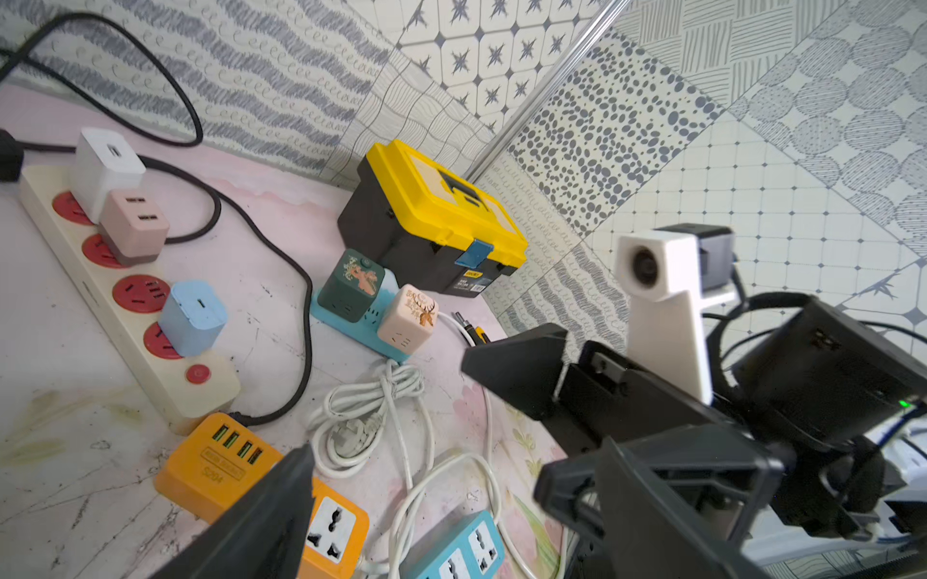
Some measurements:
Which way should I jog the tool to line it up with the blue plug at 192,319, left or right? Left
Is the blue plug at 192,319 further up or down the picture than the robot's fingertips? Up
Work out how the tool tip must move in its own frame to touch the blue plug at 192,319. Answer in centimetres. Left by 19.9 centimetres, down by 4.7 centimetres, forward by 14.4 centimetres
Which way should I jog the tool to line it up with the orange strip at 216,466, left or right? Left
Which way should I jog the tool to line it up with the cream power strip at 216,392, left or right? Left
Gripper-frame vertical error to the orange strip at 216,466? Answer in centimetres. Down by 13.2 centimetres
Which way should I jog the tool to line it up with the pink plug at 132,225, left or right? Left
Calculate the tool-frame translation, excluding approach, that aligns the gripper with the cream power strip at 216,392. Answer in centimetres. Left by 19.8 centimetres, down by 10.9 centimetres
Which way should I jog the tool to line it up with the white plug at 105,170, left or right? Left
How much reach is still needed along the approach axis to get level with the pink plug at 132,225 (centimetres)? 18.0 centimetres
